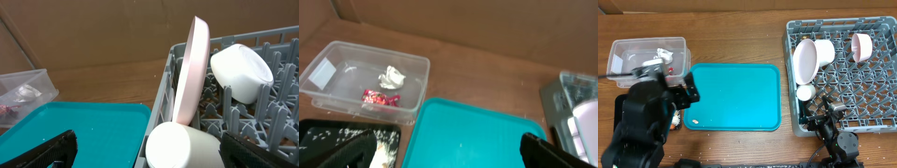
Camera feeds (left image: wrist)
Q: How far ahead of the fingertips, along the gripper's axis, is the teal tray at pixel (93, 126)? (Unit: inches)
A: Estimated 9.0in.
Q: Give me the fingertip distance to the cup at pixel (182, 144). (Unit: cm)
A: The fingertips are 7.1cm from the cup at pixel (182, 144).
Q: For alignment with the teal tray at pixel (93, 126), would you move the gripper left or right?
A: Pretty sure it's left.
